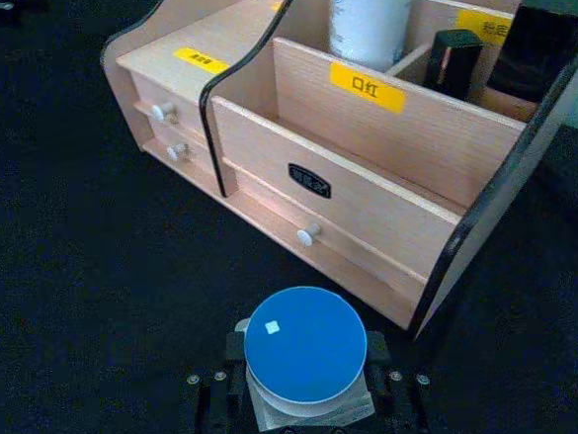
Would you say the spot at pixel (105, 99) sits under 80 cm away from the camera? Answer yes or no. yes
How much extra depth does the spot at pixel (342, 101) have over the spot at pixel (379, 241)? About 3.6 cm further away.
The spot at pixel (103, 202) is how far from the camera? 31.0 cm from the camera.
